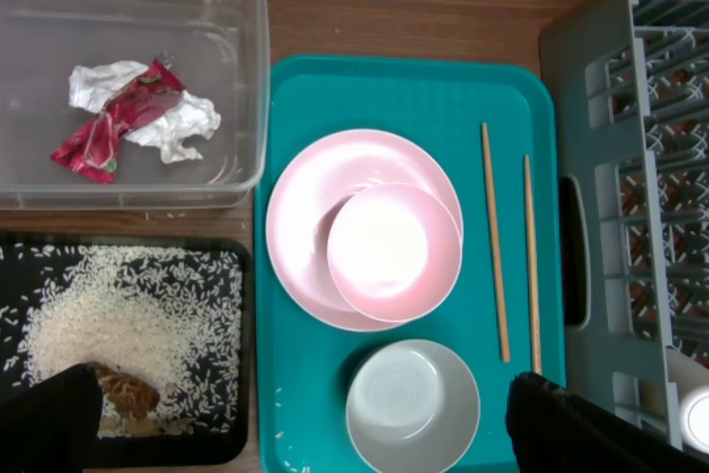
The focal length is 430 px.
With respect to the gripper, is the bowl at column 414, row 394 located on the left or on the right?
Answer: For the bowl at column 414, row 394, it's right.
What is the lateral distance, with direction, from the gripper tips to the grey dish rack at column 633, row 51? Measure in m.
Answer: That's 0.275 m to the right.
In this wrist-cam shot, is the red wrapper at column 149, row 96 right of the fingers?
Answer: No
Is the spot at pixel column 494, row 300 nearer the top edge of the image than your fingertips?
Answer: Yes.
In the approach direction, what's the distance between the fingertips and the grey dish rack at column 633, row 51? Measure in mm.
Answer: 317 mm.
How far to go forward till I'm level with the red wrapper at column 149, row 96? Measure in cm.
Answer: 26.9 cm or so.
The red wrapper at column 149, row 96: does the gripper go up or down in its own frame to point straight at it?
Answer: Go up.
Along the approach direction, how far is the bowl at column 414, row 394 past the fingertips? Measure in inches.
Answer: The bowl at column 414, row 394: 9.1 in.
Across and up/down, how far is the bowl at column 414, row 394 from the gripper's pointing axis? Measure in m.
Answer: The gripper should go 0.104 m to the right and 0.243 m down.
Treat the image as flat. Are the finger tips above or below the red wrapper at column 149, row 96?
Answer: The finger tips appear below the red wrapper at column 149, row 96 in the image.
